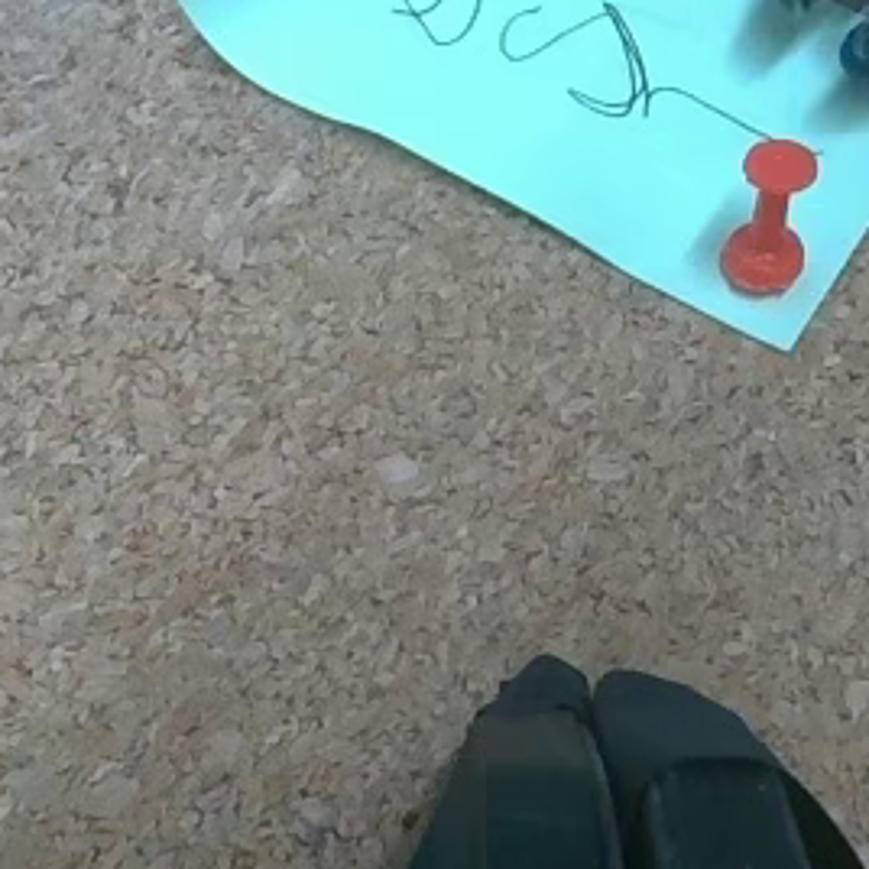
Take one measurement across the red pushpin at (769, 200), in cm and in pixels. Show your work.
Actual size ≈ 1.5 cm
Opposite edges: (757, 292), (778, 141)
Size in pixels = √((778 - 757)² + (292 - 141)²) = 152 px
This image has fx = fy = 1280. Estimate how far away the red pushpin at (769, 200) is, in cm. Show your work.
Distance from the camera = focal length × actual size / size in pixels = 1280 × 1.5 / 152 = 12.6 cm
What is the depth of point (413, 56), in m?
0.140
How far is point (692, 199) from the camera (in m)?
0.133
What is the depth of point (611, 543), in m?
0.114
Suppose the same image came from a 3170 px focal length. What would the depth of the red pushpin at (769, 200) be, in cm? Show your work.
Distance from the camera = focal length × actual size / size in pixels = 3170 × 1.5 / 152 = 31.3 cm
